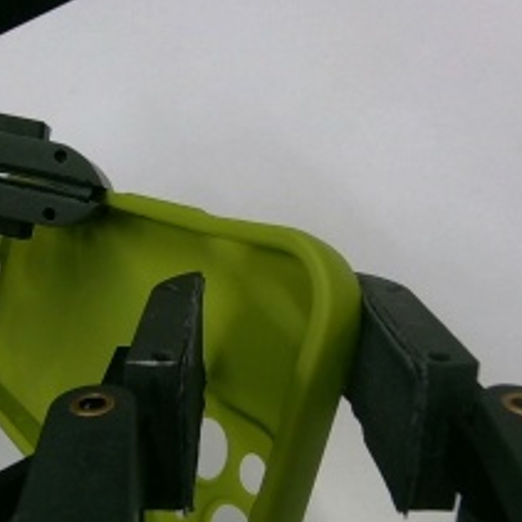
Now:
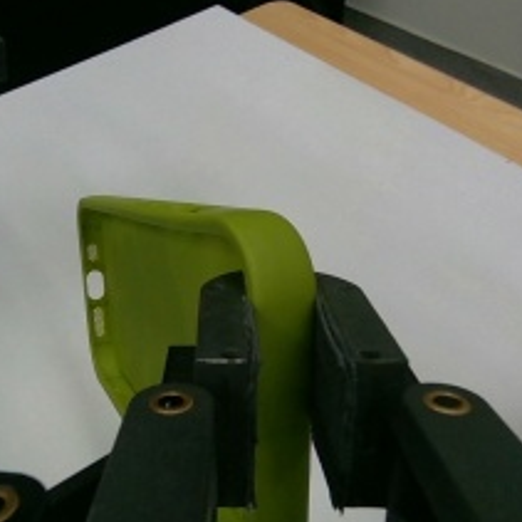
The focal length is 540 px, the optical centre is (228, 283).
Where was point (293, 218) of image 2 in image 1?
[506, 113]
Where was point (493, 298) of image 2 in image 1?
out of view
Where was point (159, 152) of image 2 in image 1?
[324, 26]
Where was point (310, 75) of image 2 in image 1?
out of view
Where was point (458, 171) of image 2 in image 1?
out of view
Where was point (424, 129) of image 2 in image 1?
out of view
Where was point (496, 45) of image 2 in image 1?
out of view
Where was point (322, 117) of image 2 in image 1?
out of view
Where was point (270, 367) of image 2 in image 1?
on the gripper
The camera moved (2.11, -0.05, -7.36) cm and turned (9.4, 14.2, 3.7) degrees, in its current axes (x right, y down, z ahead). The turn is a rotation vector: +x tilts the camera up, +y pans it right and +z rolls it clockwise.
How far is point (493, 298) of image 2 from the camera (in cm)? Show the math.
Match in image 1: out of view, so can't triangulate
Depth by eye ≈ 34.7 cm
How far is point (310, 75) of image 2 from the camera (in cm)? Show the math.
Match in image 1: out of view, so can't triangulate
Depth by eye ≈ 53.3 cm
